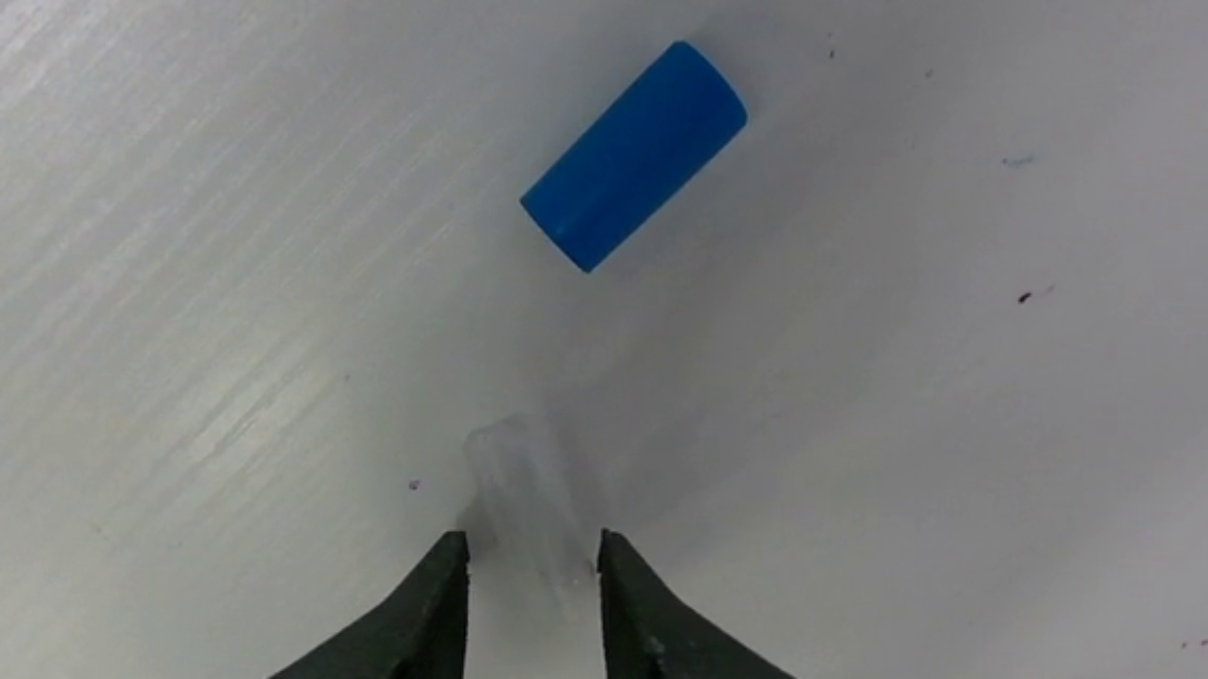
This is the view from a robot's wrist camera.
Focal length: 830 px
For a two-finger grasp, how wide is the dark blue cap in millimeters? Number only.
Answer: 14
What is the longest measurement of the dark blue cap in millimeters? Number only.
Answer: 31
